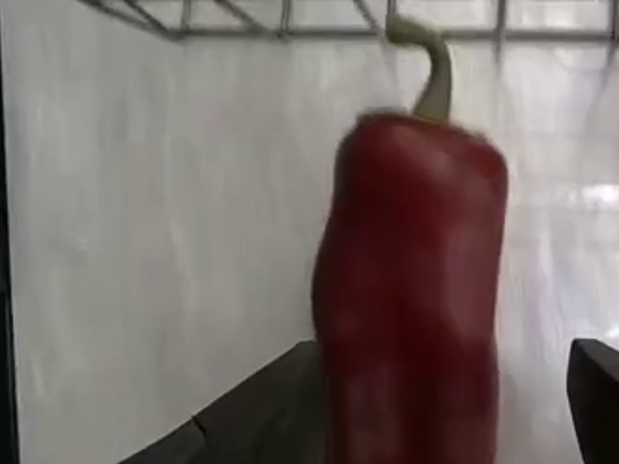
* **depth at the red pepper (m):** 0.11
